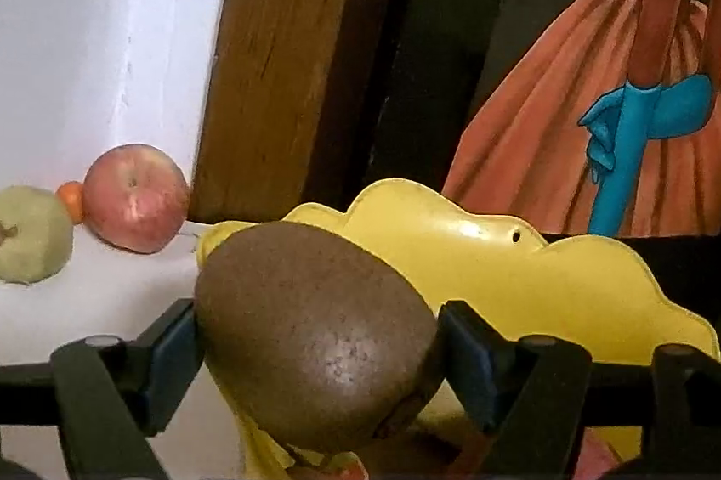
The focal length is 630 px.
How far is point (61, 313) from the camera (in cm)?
30.8
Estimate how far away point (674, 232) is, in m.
0.866
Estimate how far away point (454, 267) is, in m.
0.284
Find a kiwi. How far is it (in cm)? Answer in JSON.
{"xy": [326, 347], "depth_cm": 12.0}
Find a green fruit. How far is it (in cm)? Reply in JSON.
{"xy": [24, 223], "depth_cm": 30.5}
